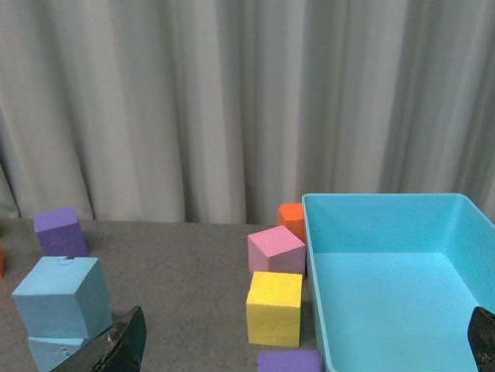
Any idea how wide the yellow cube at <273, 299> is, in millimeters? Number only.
59
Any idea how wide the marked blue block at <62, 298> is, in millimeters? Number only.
92
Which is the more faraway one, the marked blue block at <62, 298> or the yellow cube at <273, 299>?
yellow cube
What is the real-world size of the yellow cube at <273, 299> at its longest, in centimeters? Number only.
8.2
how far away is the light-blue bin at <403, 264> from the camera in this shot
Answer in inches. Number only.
23.7
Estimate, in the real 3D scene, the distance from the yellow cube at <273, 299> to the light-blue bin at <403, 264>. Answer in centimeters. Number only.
26.1
